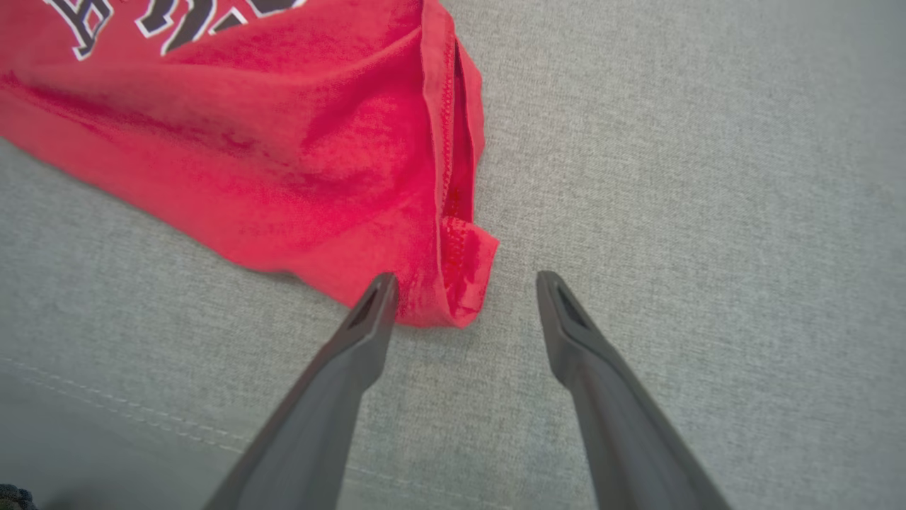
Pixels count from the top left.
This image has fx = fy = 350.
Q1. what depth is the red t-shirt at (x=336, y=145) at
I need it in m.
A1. About 0.129 meters from the camera.

